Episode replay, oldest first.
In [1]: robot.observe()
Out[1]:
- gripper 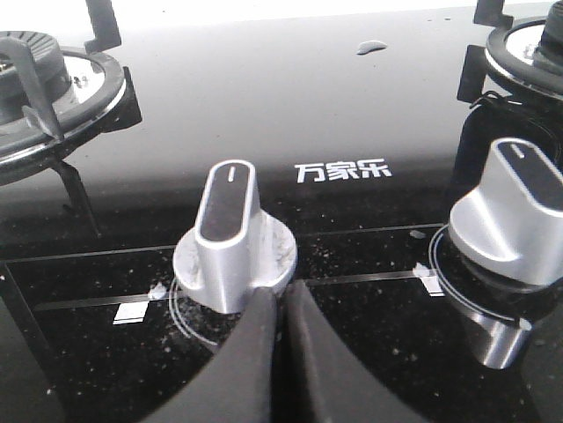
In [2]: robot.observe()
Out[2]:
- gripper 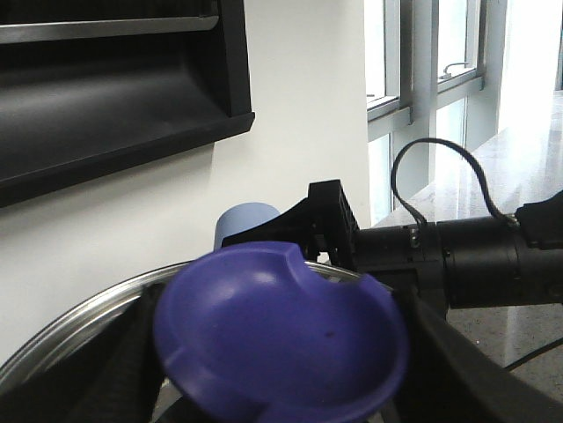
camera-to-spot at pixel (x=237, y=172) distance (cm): 61.6
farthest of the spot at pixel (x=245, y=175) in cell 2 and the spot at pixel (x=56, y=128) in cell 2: spot at pixel (x=245, y=175) in cell 2
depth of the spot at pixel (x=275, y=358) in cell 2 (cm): 8.9
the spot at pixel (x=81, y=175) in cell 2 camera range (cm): 38.3
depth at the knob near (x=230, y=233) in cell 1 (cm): 13.0
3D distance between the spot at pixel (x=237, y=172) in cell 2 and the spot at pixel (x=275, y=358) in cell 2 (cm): 53.5
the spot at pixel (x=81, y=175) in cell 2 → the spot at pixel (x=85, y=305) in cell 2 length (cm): 23.7
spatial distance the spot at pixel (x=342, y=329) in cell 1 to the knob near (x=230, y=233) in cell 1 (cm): 5.4
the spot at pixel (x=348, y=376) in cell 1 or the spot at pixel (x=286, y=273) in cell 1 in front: spot at pixel (x=348, y=376) in cell 1
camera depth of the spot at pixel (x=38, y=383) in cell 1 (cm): 14.0
